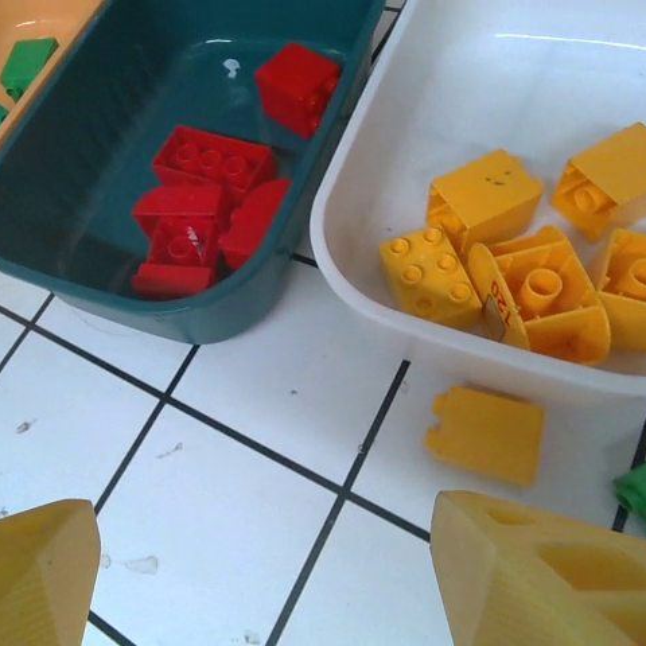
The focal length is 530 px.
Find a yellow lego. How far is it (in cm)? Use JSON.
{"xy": [617, 182], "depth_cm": 23.2}
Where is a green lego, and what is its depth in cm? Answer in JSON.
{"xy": [30, 54], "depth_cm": 36.2}
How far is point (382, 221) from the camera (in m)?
0.285
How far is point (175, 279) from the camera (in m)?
0.263
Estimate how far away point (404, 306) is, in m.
0.242
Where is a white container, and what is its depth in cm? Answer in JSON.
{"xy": [475, 77], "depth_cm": 31.1}
